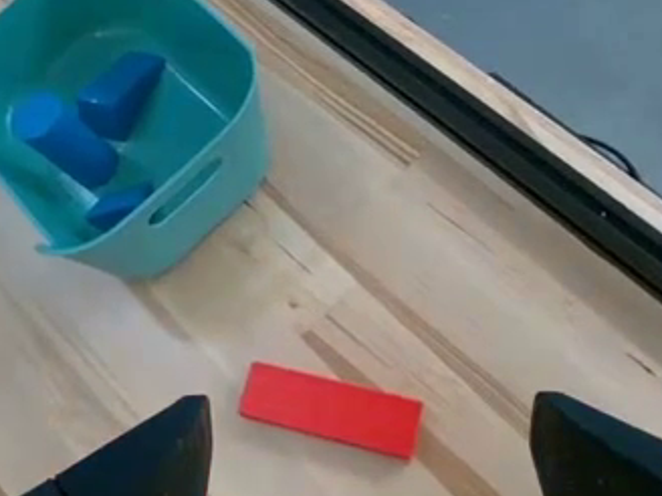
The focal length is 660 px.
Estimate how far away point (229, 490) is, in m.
0.34
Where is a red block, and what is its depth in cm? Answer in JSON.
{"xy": [338, 410], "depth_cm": 32.7}
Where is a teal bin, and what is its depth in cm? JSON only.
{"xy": [99, 7], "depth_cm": 43.1}
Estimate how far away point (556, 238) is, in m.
0.34
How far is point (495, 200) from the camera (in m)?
0.36
